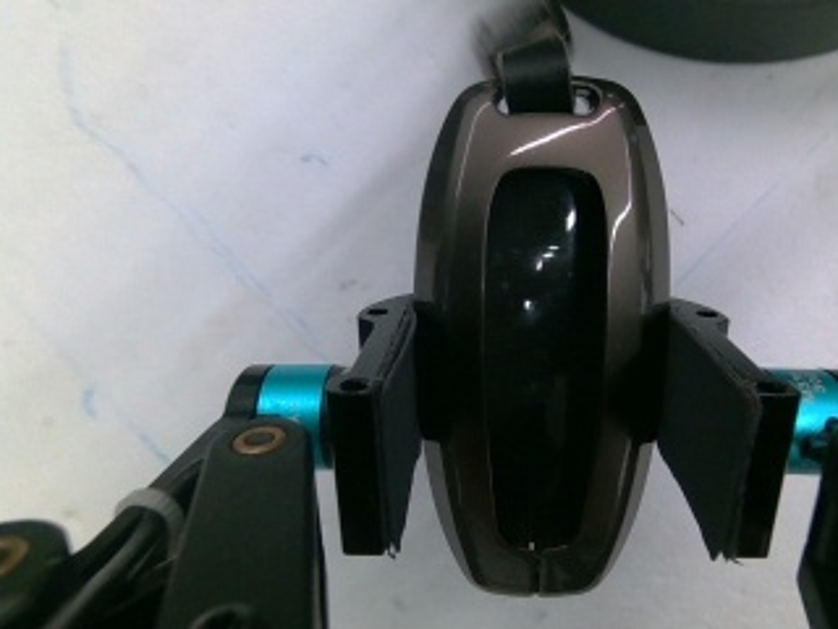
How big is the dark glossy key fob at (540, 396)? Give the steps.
Real span ≈ 7.1 cm
Opposite edges: (540, 114), (540, 593)
Span in pixels = 593 - 114 = 479 px
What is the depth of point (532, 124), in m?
0.073
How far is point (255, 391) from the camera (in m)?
0.082
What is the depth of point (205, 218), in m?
0.154
